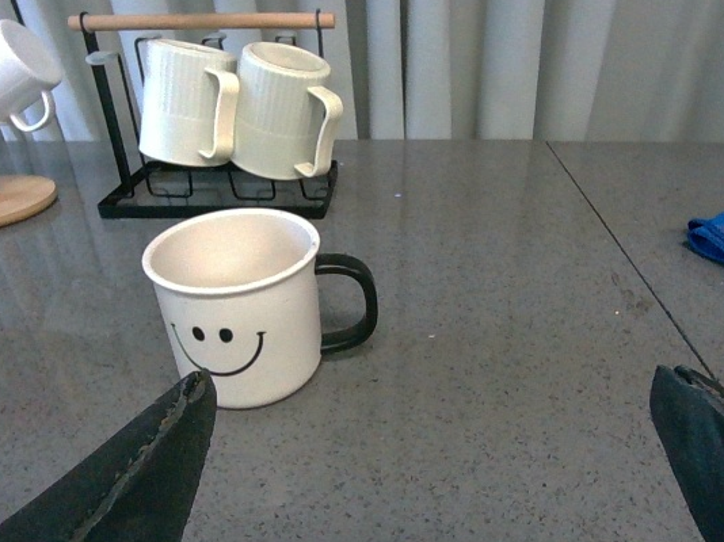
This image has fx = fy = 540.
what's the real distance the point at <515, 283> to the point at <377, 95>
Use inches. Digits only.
14.3

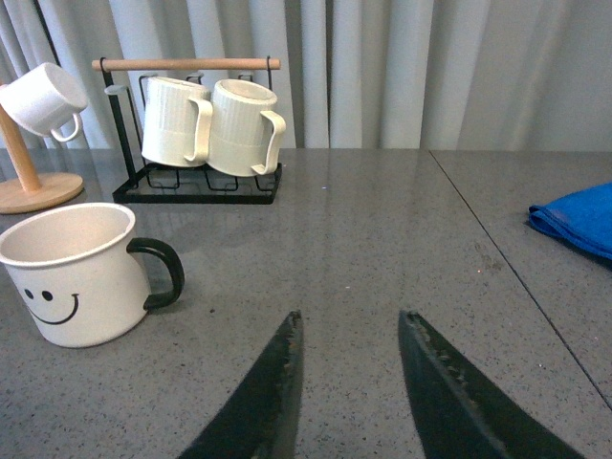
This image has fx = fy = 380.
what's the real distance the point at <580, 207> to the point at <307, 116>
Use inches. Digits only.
17.0

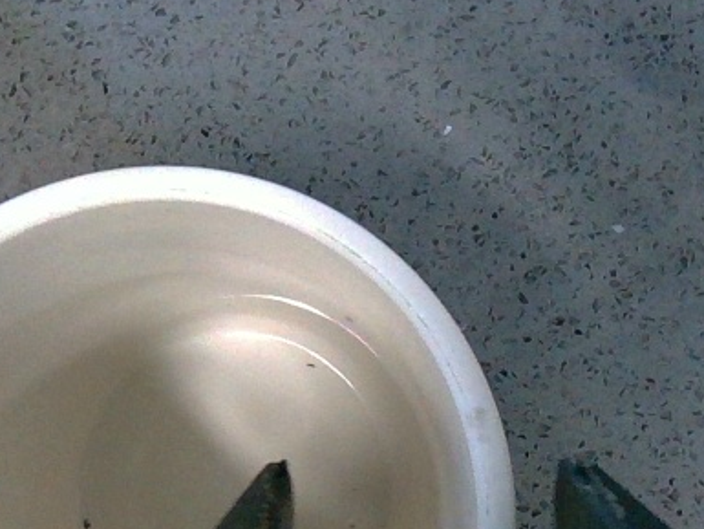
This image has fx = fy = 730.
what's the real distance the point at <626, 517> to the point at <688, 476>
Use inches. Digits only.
4.2

